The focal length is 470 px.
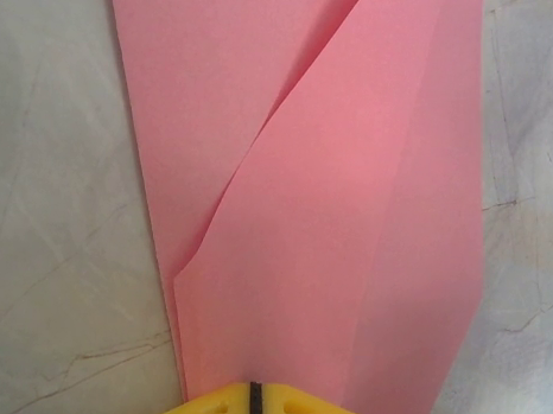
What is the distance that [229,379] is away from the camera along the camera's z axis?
0.289 ft

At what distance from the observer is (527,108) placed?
0.467ft

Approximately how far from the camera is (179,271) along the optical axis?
3.06 inches

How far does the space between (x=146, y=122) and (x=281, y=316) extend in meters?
0.047

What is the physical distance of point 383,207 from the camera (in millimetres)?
108

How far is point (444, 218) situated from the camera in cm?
12.4

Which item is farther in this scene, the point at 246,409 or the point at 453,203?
the point at 453,203

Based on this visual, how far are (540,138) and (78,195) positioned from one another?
142 millimetres

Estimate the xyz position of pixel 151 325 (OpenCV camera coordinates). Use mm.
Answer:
(-21, 20, 76)

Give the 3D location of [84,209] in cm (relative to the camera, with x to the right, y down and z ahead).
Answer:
(-2.8, 0.0, 6.6)

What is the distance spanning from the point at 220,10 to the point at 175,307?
49mm

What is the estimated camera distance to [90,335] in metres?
0.069

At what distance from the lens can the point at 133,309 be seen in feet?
0.241

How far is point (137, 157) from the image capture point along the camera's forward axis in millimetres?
70

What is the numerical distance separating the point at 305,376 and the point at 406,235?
42 mm

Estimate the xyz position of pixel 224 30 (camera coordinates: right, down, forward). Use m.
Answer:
(-0.008, -0.028, 0.075)

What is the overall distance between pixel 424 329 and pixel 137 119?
0.317ft

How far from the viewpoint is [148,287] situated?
7.4 centimetres

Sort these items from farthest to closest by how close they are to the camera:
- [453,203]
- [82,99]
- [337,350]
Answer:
[453,203] → [337,350] → [82,99]

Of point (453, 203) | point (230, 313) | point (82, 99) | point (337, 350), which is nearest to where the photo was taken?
point (82, 99)

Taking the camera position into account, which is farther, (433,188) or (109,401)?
(433,188)

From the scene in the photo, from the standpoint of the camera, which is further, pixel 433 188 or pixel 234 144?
pixel 433 188

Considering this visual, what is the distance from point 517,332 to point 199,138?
0.486ft
